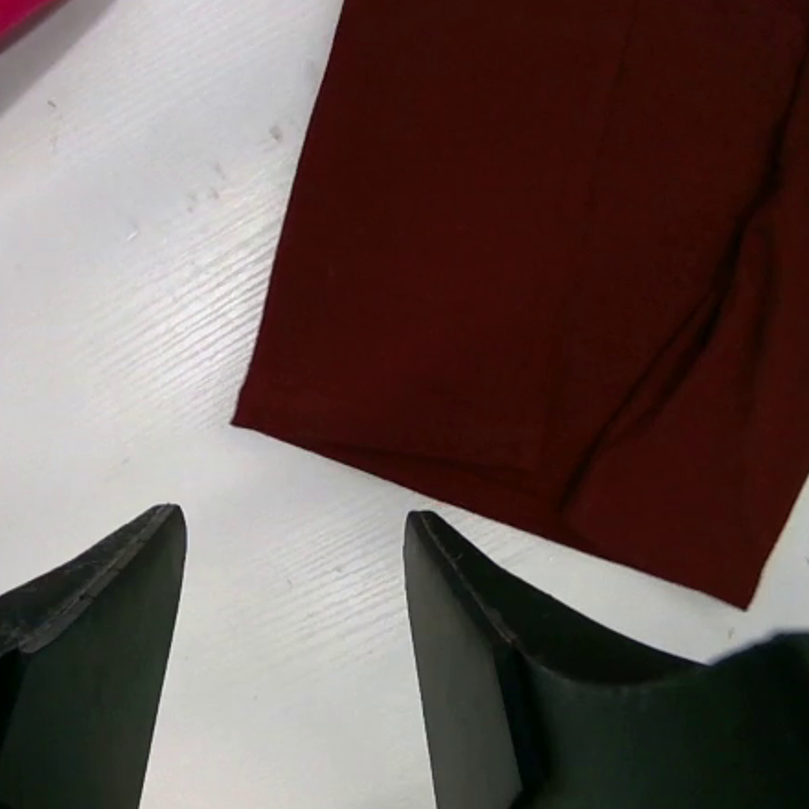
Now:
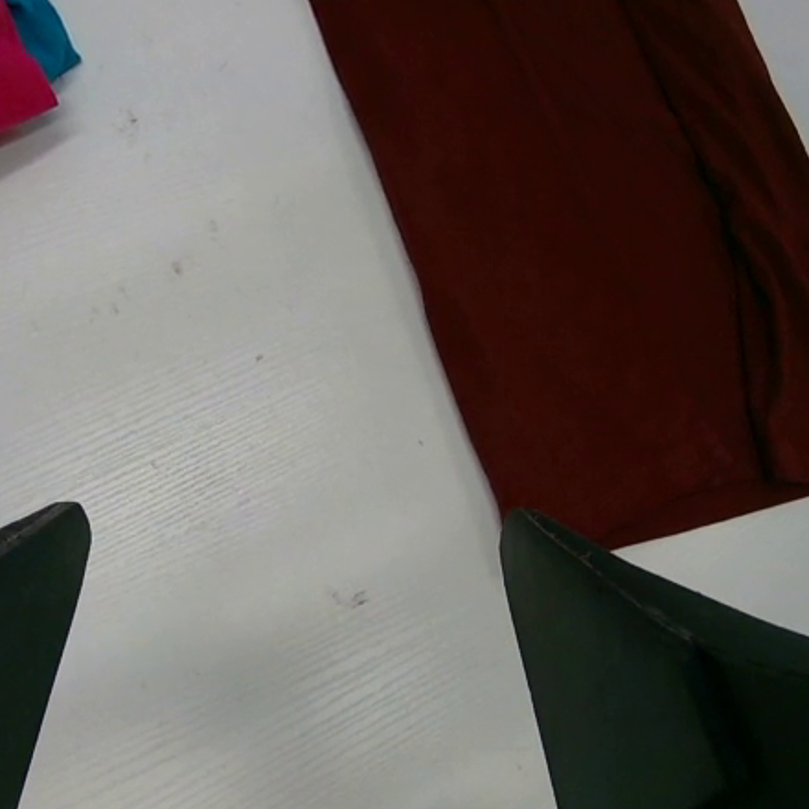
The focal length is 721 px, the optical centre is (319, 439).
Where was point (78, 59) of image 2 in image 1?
out of view
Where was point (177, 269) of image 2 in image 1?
[276, 134]
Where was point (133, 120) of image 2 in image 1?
out of view
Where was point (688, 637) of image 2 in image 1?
on the gripper
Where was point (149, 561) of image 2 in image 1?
[283, 464]
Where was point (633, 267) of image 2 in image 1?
out of view
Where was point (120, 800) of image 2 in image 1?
[280, 678]
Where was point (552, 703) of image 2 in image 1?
on the gripper
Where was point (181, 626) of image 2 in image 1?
[320, 524]
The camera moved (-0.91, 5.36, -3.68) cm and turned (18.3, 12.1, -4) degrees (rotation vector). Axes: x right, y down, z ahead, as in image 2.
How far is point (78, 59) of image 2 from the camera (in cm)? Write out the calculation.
Same point in image 1: out of view, so can't triangulate
Estimated depth ~ 37.2 cm
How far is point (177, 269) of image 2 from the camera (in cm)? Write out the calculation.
Same point in image 1: (276, 134)
Lens distortion: small
With the camera's turn undone = (276, 134) rotated by (-18.3, -12.1, 4) degrees = (140, 369)
Shift in y = 369 - 269 = 100 px
Pixels from centre = 369 - 439 = -70 px
Depth = (focal length * move down - pixels from centre * move ahead) / shift = (721 * 5.36 - (-70) * (-3.68)) / 100 = (3864.56 - 257.6) / 100 = 3606.96 / 100 = 36.1 cm
